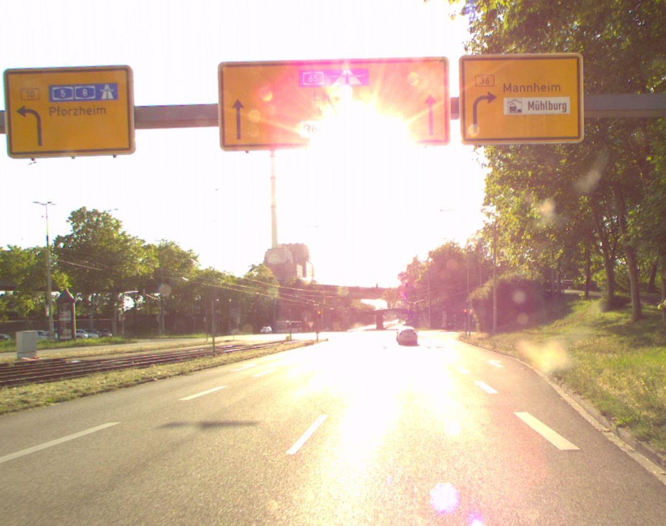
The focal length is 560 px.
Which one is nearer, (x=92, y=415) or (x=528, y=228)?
(x=92, y=415)

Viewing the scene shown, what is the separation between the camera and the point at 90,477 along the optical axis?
610cm

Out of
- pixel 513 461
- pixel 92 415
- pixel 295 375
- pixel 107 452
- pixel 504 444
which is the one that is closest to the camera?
pixel 513 461

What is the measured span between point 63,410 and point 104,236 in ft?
236

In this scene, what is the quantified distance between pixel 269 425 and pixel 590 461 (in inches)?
197

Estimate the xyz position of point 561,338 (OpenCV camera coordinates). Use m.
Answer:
(14.39, 4.62, 33.18)

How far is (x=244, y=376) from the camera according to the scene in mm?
18891

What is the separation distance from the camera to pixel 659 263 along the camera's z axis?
13.9m

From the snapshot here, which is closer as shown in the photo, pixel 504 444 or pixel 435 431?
pixel 504 444

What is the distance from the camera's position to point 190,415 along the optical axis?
10.3m

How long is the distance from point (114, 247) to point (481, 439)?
82.4 meters

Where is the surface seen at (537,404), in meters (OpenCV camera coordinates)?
(3.95, 2.68, 10.12)

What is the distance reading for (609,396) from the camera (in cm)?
864

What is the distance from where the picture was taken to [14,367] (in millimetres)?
29412

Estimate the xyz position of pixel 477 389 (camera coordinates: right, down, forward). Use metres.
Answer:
(3.49, 2.98, 12.83)

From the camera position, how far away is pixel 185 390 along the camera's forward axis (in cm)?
1550

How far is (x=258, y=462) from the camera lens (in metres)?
6.42

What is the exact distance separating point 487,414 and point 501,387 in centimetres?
452

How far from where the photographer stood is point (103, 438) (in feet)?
27.8

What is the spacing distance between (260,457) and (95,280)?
79070mm

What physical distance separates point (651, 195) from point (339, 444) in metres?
10.8

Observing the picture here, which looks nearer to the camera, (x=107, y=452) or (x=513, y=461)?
(x=513, y=461)

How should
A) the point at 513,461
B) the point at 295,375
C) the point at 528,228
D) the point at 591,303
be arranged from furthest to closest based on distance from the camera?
the point at 591,303 → the point at 528,228 → the point at 295,375 → the point at 513,461
